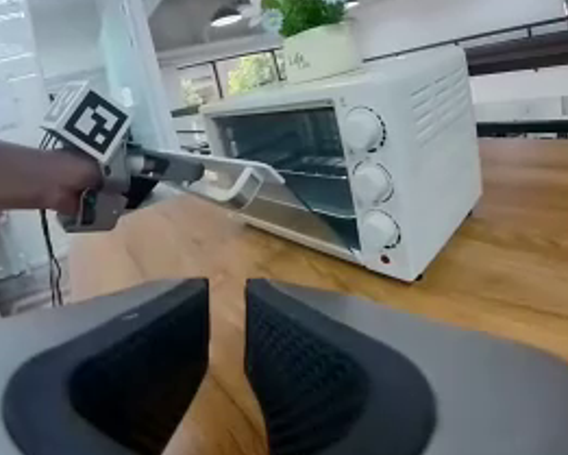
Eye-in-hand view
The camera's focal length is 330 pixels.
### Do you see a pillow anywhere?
No

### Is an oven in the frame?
Yes

